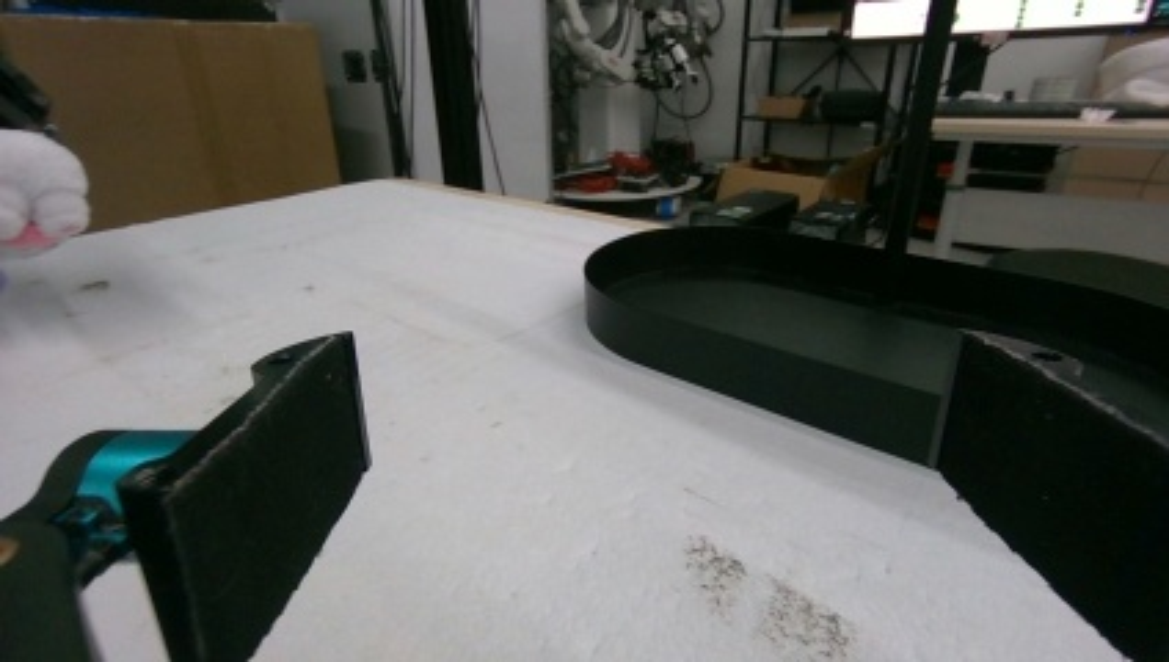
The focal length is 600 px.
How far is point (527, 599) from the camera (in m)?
0.170
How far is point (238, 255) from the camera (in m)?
0.476
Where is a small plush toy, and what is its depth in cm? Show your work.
Location: (42, 172)
Edges: (44, 136), (44, 249)
Span in the image = 249 - 136 = 113 px
Physical span ≈ 5.7 cm
Depth = focal length · physical span / span in the image = 600 · 5.7 / 113 = 30.3 cm
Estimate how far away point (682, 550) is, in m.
0.185
